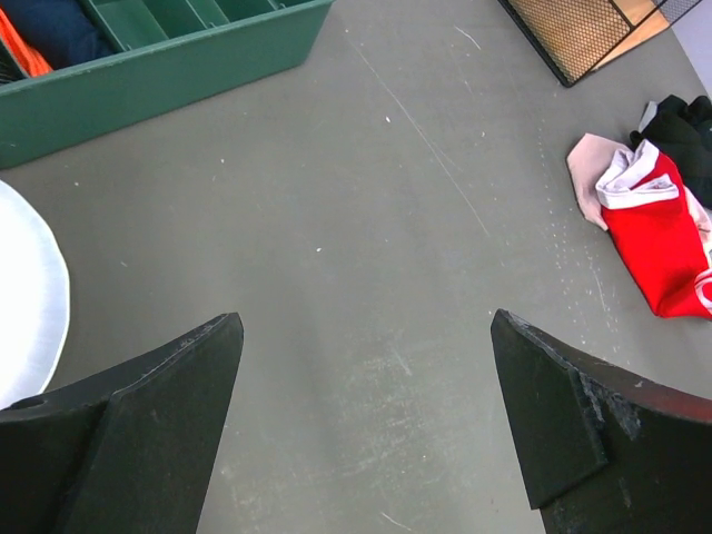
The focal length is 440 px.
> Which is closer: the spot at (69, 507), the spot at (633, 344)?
spot at (69, 507)
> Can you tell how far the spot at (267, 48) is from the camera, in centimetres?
34.9
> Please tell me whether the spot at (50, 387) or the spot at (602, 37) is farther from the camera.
spot at (602, 37)
